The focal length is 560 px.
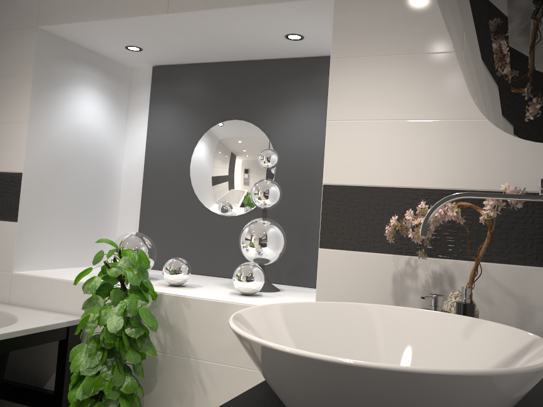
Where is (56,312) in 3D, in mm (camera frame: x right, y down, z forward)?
(-1125, 569, 2964)

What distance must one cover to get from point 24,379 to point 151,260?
90 centimetres

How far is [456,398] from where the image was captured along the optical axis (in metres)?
0.75

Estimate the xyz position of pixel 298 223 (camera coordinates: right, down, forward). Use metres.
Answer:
(0.16, 0.12, 3.34)

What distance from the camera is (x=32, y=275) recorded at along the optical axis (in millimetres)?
3079

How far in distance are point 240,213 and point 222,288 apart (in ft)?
2.09

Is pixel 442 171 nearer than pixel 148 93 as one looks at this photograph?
Yes

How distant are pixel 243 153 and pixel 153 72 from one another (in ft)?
3.12

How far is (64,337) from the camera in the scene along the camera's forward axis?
2790 mm

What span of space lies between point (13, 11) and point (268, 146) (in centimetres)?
172

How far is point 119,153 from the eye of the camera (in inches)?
153

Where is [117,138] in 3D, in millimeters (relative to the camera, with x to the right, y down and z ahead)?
(-1065, -454, 3857)

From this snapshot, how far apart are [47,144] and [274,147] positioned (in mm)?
1348

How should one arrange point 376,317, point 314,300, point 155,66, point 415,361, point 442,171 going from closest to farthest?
point 415,361
point 376,317
point 442,171
point 314,300
point 155,66

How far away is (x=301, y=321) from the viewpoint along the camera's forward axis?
3.91 ft

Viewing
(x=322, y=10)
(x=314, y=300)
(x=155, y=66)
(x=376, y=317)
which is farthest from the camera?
(x=155, y=66)

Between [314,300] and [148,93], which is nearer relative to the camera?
[314,300]

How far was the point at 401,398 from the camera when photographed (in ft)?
2.45

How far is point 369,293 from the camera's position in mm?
2312

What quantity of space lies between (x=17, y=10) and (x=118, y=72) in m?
0.75

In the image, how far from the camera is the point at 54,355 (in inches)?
117

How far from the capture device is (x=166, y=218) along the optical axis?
147 inches

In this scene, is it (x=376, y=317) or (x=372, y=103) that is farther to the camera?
(x=372, y=103)
